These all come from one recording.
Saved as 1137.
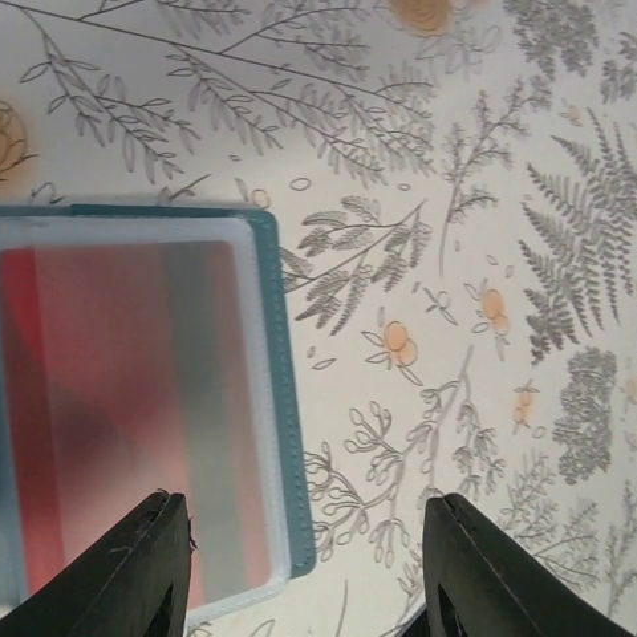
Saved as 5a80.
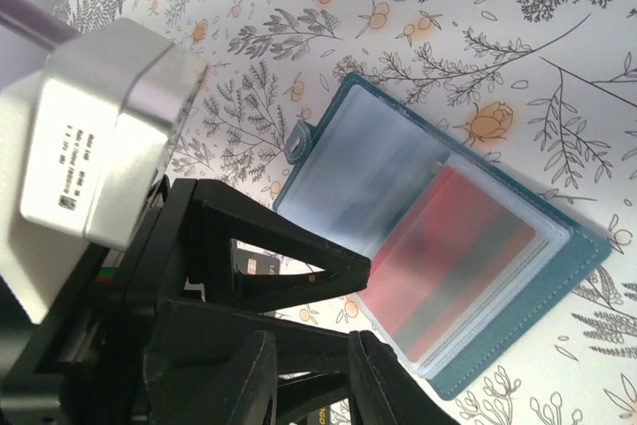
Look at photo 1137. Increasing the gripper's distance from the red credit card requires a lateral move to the right.
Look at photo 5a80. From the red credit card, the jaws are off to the left as seen in the photo.
